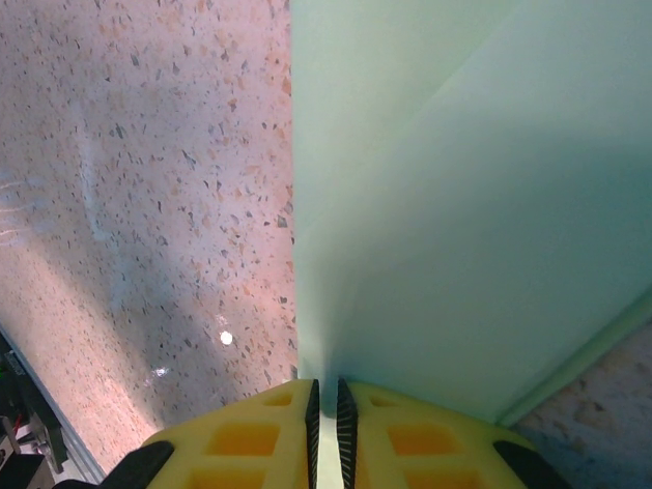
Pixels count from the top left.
Estimate the distance between the camera and the paper seen at (438, 203). (Unit: cm) roughly 6.8 centimeters
What's the z-distance of the spot at pixel (36, 308) from the camera, in cm? roughly 29.0 centimeters
what depth is the spot at pixel (260, 141) at
(Unit: cm) roughly 9.0 centimeters
Which is nearer to us in this shot, the spot at pixel (242, 56) or the spot at pixel (491, 265)? the spot at pixel (491, 265)
Compute the depth of the spot at pixel (390, 382) in camera coordinates. (Unit: cm) roughly 8.5 centimeters
